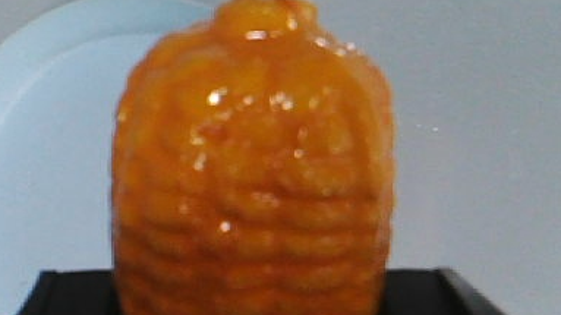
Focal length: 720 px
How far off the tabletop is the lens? 0.266 m.
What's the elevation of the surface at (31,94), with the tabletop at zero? 0.000 m.
